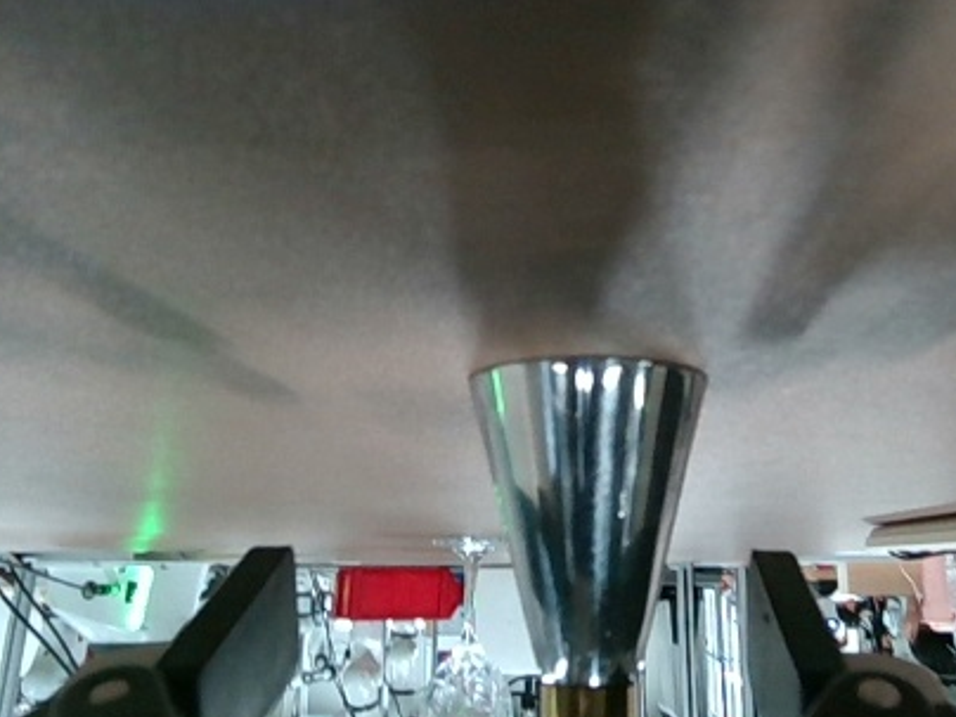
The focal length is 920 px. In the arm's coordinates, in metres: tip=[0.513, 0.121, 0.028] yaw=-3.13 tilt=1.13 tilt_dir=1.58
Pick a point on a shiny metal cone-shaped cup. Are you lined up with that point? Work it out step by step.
Shiny metal cone-shaped cup: at (588, 431)
Where the gripper would land if lowered vertically: (519, 406)
Gap right in the image ≈ 0.012 m
Gap up in the image ≈ 0.036 m, ignoring height (the point only appears below the landing spot because of the viewpoint)
Image right, in the arm's axes = (cos(yaw), sin(yaw)) = (cos(-3.13), sin(-3.13)) = (-1.000, -0.012)
Image up, in the arm's axes = (-sin(yaw), cos(yaw)) = (0.012, -1.000)
Move = gap right * image right + gap up * image up = 0.012 * (-1.000, -0.012) + 0.036 * (0.012, -1.000) = (-0.012, -0.036) m
New position = tip + move = (0.513, 0.121) + (-0.012, -0.036) = (0.501, 0.085) m
Length of the move = sqrt((-0.012)^2 + (-0.036)^2) = 0.038 m
Lined up (within 0.02 m)? 0.038 >= 0.02, so no
